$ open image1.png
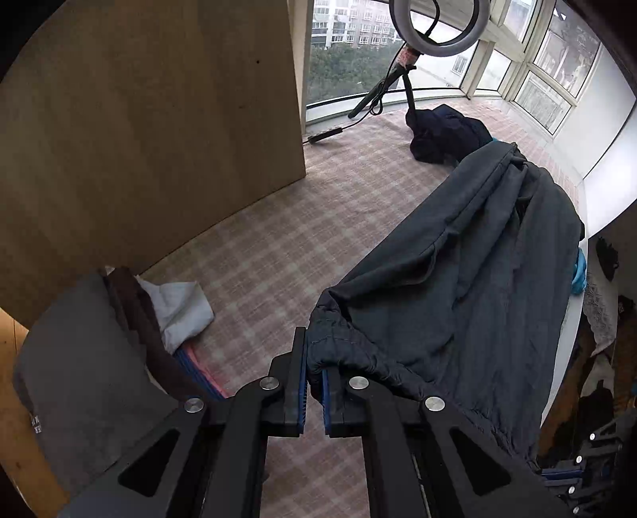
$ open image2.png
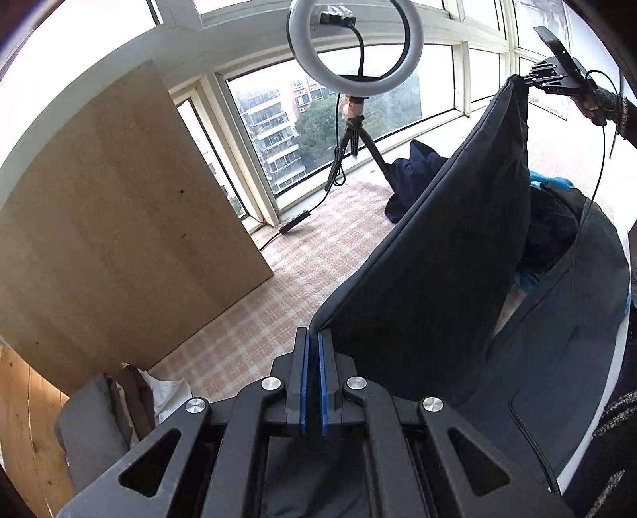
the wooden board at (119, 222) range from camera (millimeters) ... 258
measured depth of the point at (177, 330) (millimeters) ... 381
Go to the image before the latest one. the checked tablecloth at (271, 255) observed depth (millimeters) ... 334
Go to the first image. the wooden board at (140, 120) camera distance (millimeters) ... 174
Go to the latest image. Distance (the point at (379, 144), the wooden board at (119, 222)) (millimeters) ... 690
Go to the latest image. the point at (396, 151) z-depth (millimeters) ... 647
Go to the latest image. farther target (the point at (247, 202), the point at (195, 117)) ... point at (247, 202)
